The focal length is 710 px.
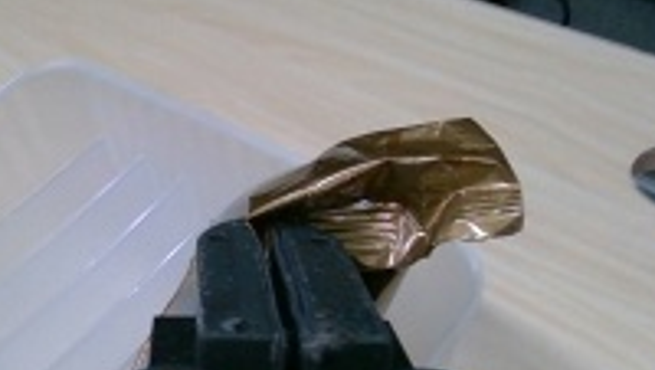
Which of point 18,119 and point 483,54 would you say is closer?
point 18,119

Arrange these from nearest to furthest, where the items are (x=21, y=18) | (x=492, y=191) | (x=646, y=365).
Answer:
(x=492, y=191) → (x=646, y=365) → (x=21, y=18)

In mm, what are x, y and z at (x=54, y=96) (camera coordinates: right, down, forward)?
(-134, -44, 336)

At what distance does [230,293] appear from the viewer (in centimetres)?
8.4

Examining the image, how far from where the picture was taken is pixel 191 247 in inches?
14.01

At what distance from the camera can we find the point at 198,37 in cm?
48.8

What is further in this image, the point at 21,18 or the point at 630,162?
the point at 21,18

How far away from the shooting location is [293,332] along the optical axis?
0.262 ft

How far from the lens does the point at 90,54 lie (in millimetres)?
484

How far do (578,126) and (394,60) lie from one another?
112mm

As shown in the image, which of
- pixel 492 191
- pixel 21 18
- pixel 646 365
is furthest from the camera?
pixel 21 18

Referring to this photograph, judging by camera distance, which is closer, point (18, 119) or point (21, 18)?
point (18, 119)

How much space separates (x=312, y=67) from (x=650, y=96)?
18.6 cm

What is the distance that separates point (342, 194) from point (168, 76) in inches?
14.39

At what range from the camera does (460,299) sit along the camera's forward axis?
0.879 ft

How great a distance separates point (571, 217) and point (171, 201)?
19.5 cm

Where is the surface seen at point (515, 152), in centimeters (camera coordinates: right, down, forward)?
(9.6, -1.7, 40.1)

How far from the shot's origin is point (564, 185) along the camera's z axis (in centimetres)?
38.2

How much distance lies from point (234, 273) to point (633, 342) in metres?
0.274

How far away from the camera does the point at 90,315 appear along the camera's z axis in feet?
1.088

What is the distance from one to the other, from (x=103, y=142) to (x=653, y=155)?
283 millimetres

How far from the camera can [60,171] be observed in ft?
1.169

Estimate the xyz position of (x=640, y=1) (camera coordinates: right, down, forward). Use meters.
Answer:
(0.653, -0.390, 1.695)
